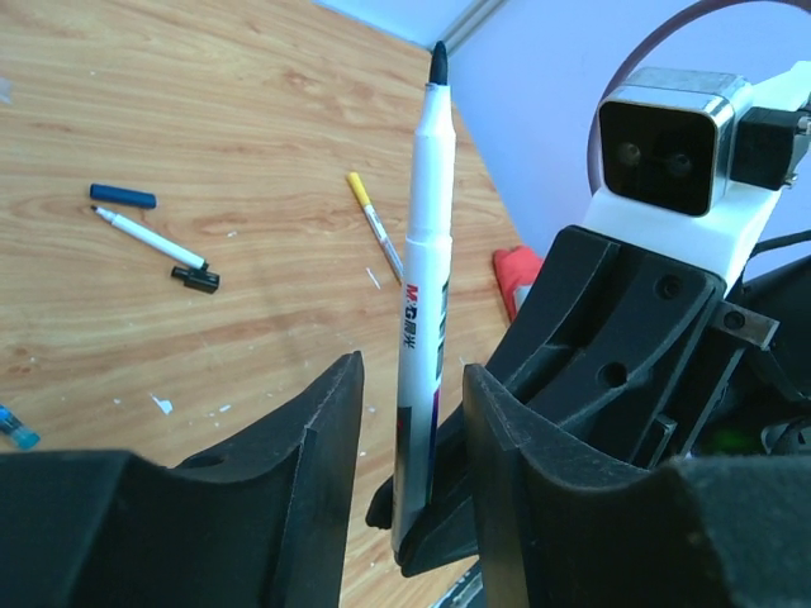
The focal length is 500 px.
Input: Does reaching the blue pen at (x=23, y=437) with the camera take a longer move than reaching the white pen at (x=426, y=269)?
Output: yes
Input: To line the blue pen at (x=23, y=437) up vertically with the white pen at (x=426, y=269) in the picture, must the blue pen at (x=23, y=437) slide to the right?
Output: yes
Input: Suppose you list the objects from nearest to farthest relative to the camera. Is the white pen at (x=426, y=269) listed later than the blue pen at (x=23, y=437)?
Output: no
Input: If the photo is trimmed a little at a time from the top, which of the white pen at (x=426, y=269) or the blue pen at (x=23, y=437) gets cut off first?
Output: the white pen
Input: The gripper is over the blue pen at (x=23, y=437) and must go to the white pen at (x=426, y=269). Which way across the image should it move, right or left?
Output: right
